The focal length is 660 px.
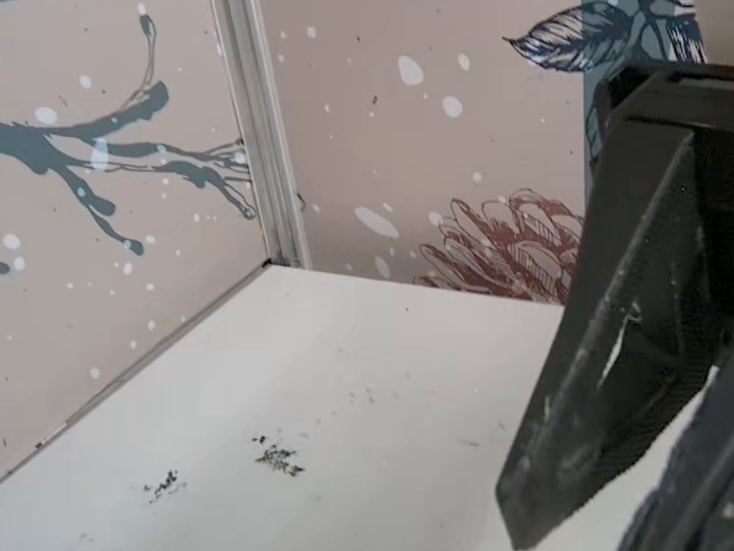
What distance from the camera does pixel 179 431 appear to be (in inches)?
25.69

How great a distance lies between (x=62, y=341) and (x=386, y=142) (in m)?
0.394

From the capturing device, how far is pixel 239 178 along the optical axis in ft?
2.931

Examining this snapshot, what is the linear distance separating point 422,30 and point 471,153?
139mm

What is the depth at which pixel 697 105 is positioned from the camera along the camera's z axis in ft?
0.431

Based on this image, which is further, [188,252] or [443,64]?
[188,252]

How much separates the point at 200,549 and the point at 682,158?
0.490 meters

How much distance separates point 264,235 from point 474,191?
31.4cm

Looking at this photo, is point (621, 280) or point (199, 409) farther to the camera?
point (199, 409)

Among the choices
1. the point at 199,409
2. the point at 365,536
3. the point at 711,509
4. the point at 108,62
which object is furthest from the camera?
the point at 108,62

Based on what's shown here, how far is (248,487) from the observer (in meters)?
0.577

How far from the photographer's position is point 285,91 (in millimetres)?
855

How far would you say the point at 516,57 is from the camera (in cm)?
67.3

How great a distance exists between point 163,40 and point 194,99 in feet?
0.234

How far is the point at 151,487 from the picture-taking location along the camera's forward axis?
599 mm

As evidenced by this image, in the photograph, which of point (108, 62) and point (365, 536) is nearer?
point (365, 536)

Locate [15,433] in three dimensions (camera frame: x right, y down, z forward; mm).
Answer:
(-316, 134, 693)

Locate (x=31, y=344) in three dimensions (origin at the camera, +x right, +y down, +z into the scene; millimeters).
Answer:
(-306, 58, 698)

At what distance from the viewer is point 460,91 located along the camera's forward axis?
727 mm

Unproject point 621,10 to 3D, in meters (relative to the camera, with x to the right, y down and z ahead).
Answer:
(0.246, -0.239, 0.595)

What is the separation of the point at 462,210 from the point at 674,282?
672 mm

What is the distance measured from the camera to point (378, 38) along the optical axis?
2.460 ft

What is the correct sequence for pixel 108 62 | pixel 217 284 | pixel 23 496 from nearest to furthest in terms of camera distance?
pixel 23 496
pixel 108 62
pixel 217 284
